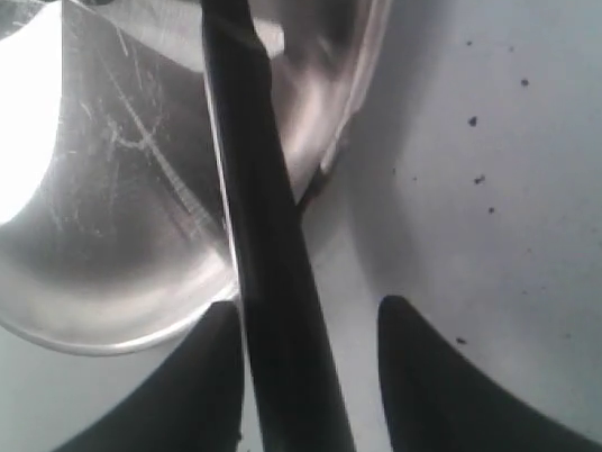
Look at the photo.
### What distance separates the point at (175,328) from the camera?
approx. 18.2 cm

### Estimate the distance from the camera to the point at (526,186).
approx. 12.4 cm

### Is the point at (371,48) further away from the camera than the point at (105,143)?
no

